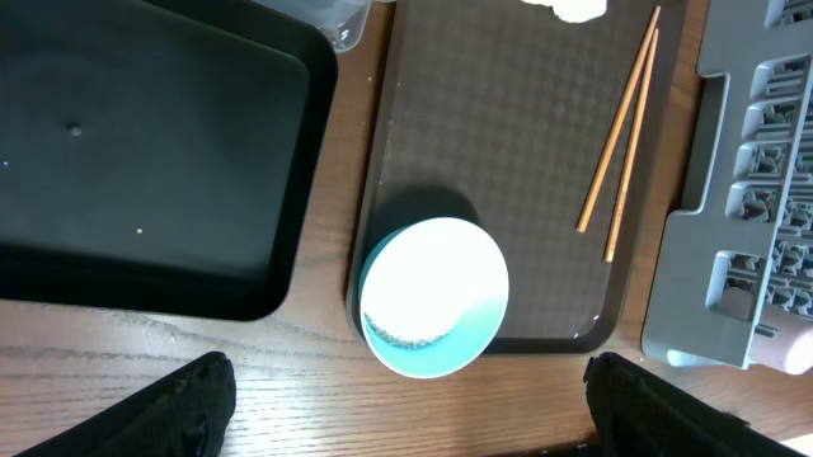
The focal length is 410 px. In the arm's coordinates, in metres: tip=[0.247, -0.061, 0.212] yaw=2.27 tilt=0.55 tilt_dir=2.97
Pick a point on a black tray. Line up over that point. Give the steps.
Black tray: pixel (506, 81)
Spot straight below the gripper: (278, 244)
Error right in the image ~ 0.189 m
Error up in the image ~ 0.130 m
Image right, in the arm's axes = (cos(yaw), sin(yaw)) = (cos(2.27), sin(2.27)) = (-0.644, 0.765)
Image up, in the arm's axes = (-sin(yaw), cos(yaw)) = (-0.765, -0.644)
Move = error right * image right + error up * image up = 0.189 * (-0.644, 0.765) + 0.130 * (-0.765, -0.644) = (-0.221, 0.061) m
New position = tip + move = (0.247, -0.061) + (-0.221, 0.061) = (0.026, 0.000) m
Distance to move = sqrt((-0.221)**2 + 0.061**2) = 0.229 m
Lined up already (within 0.02 m)? 0.229 >= 0.02, so no
